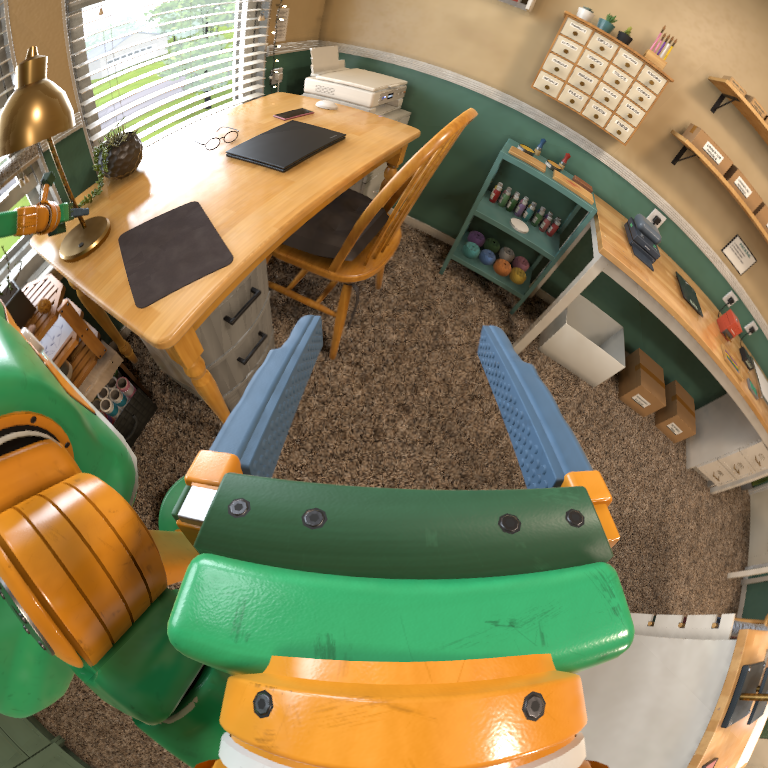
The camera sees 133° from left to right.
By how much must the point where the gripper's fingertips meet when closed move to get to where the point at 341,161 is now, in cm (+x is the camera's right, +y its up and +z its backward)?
(-12.9, 60.4, -61.8)

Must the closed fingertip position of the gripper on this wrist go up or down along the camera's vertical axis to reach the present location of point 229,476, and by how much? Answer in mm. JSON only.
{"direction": "down", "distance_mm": 45}

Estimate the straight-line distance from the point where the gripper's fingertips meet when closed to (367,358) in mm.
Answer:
1234

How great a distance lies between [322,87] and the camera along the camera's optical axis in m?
0.99

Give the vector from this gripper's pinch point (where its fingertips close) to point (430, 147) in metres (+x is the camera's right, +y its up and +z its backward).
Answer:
(0.087, 0.464, -0.393)

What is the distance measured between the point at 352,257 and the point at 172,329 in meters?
0.65

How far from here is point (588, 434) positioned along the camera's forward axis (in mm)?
1497

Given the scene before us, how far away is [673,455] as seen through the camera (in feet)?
5.28

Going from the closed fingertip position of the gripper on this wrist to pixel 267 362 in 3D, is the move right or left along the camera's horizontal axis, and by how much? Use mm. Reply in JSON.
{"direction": "left", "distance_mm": 54}

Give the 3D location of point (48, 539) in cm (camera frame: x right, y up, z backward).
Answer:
(-11.9, -5.5, -6.4)

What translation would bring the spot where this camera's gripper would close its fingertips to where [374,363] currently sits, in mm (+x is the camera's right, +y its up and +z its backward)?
(-49, 62, -1235)

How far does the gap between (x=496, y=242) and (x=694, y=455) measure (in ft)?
6.67

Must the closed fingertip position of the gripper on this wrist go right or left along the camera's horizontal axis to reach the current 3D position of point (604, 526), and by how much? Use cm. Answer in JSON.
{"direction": "right", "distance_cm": 4.6}

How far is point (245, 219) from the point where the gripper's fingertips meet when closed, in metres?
0.63

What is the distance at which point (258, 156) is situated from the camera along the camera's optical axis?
0.70 m

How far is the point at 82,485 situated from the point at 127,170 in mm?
1004

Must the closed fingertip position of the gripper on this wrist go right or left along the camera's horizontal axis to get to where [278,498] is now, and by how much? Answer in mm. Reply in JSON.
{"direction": "left", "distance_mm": 30}

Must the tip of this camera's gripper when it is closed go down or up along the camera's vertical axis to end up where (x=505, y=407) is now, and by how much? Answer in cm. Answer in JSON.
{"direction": "down", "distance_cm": 3.4}

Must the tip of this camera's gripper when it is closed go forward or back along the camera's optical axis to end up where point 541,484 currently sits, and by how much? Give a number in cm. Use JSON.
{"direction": "back", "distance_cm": 7.9}

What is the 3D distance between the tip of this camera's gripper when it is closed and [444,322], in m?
1.47
